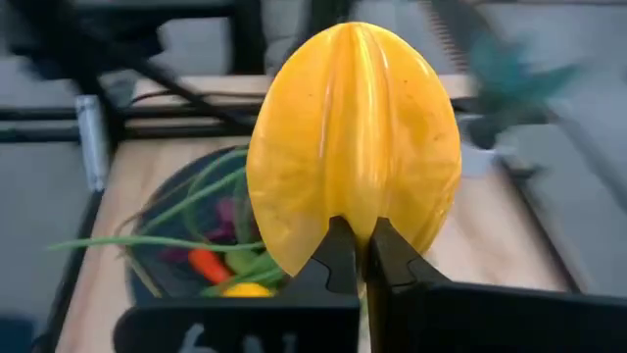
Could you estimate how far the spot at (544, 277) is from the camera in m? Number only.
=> 0.508
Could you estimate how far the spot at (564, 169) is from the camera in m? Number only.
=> 1.828
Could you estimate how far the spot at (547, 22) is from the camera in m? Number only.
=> 2.846
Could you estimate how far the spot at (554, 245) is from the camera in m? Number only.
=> 0.525
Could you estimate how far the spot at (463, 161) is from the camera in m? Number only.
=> 0.596
